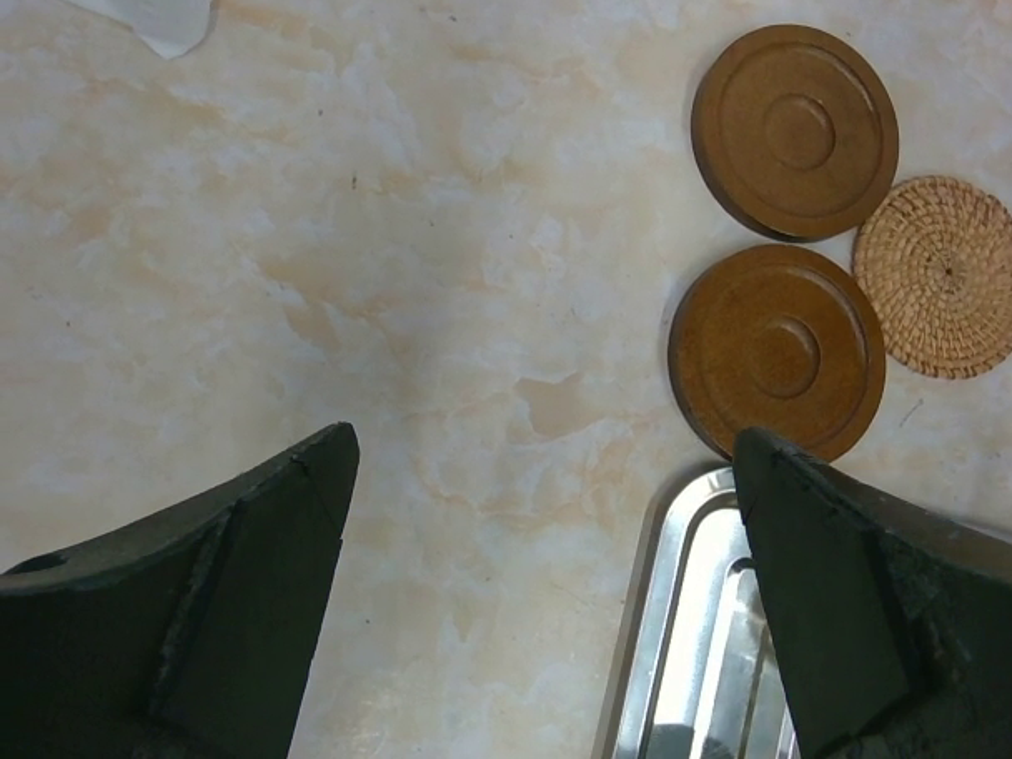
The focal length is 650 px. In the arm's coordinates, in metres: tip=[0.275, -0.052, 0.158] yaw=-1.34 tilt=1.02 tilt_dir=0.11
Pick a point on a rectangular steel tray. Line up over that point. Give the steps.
Rectangular steel tray: pixel (693, 693)
Where the gripper would land: (485, 448)
Error right in the image ≈ 0.096 m
Error up in the image ≈ -0.110 m
Image right, in the arm's axes = (cos(yaw), sin(yaw)) = (cos(-1.34), sin(-1.34)) = (0.229, -0.973)
Image up, in the arm's axes = (-sin(yaw), cos(yaw)) = (0.973, 0.229)
Move = error right × image right + error up × image up = 0.096 × (0.229, -0.973) + (-0.110) × (0.973, 0.229) = (-0.085, -0.119) m
New position = tip + move = (0.275, -0.052) + (-0.085, -0.119) = (0.190, -0.171) m
Length of the move = √((-0.085)² + (-0.119)²) = 0.146 m
Lined up before the move (within 0.02 m)? 0.146 ≥ 0.02, so no
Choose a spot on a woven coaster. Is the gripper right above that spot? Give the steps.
Woven coaster: pixel (941, 255)
Where the gripper would land: (485, 448)
Error right in the image ≈ 0.236 m
Error up in the image ≈ 0.101 m
Image right, in the arm's axes = (cos(yaw), sin(yaw)) = (cos(-1.34), sin(-1.34)) = (0.229, -0.973)
Image up, in the arm's axes = (-sin(yaw), cos(yaw)) = (0.973, 0.229)
Move = error right × image right + error up × image up = 0.236 × (0.229, -0.973) + 0.101 × (0.973, 0.229) = (0.152, -0.206) m
New position = tip + move = (0.275, -0.052) + (0.152, -0.206) = (0.427, -0.258) m
Length of the move = √(0.152² + (-0.206)²) = 0.256 m
Lined up (within 0.02 m)? 0.256 ≥ 0.02, so no
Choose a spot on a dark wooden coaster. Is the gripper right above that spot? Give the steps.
Dark wooden coaster: pixel (774, 335)
Where the gripper would land: (485, 448)
Error right in the image ≈ 0.137 m
Error up in the image ≈ 0.055 m
Image right, in the arm's axes = (cos(yaw), sin(yaw)) = (cos(-1.34), sin(-1.34)) = (0.229, -0.973)
Image up, in the arm's axes = (-sin(yaw), cos(yaw)) = (0.973, 0.229)
Move = error right × image right + error up × image up = 0.137 × (0.229, -0.973) + 0.055 × (0.973, 0.229) = (0.085, -0.121) m
New position = tip + move = (0.275, -0.052) + (0.085, -0.121) = (0.360, -0.173) m
Length of the move = √(0.085² + (-0.121)²) = 0.148 m
Lined up (within 0.02 m)? 0.148 ≥ 0.02, so no
